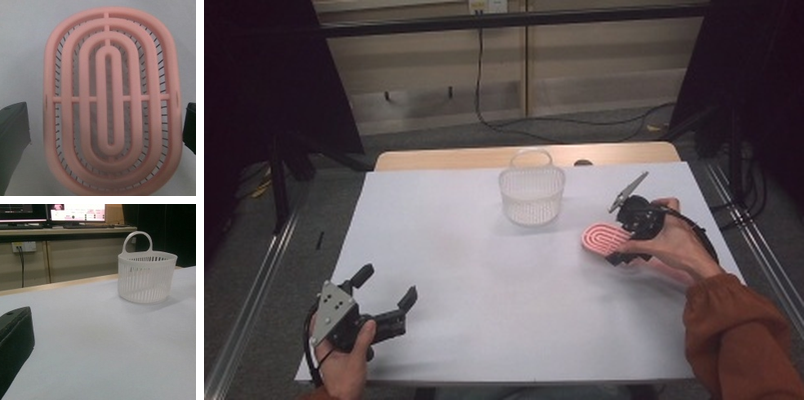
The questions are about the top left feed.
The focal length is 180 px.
Compute the depth of the surface at [68, 128] in camera coordinates.
The surface at [68, 128] appears at a camera distance of 96 mm.
Is the surface at [28, 164] nearer the camera than the surface at [109, 153] is?
no
Tell me the distance from the viewpoint to the surface at [119, 137].
The surface at [119, 137] lies at roughly 97 mm from the camera.
Measure how far the surface at [68, 128] and the brush seen at [112, 101] are from each other.
The brush seen at [112, 101] lies at a distance from the surface at [68, 128] of about 28 mm.
Tell me the distance between the camera and the brush seen at [112, 101].
The brush seen at [112, 101] appears at a camera distance of 100 mm.
How far from the camera would you say the surface at [36, 59] is?
The depth of the surface at [36, 59] is 133 mm.
Find the depth of the surface at [82, 23].
The surface at [82, 23] is at a depth of 108 mm.
